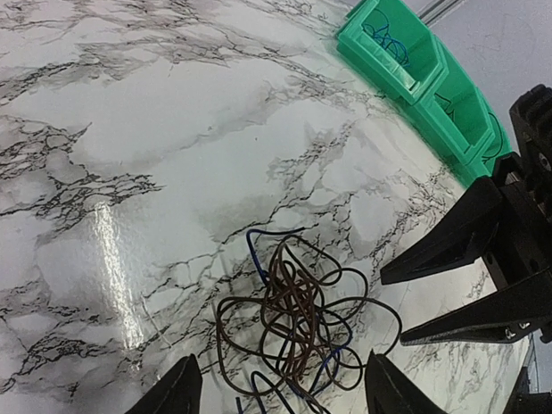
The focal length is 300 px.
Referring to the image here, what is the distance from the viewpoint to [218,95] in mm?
203

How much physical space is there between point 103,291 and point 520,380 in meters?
0.596

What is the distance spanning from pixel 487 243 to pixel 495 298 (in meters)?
0.052

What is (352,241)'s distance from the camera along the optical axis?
22.0 cm

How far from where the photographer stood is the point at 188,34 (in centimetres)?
21.1

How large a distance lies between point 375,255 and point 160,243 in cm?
16.3

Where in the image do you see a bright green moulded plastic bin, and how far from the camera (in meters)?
[382,74], 0.311 meters

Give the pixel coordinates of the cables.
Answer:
[292,317]

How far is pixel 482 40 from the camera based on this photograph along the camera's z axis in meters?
0.459

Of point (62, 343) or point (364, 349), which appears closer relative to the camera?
point (62, 343)

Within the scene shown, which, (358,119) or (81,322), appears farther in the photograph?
(358,119)

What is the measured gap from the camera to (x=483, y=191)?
0.132 metres

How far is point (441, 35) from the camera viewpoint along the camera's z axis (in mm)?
528

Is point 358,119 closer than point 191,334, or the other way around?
point 191,334

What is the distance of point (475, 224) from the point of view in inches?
5.14

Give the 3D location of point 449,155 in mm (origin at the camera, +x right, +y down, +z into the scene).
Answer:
(247, -75, 377)

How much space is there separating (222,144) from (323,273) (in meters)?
0.108

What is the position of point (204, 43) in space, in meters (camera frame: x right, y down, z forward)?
(-0.058, -0.133, 0.215)

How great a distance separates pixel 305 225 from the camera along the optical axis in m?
0.202
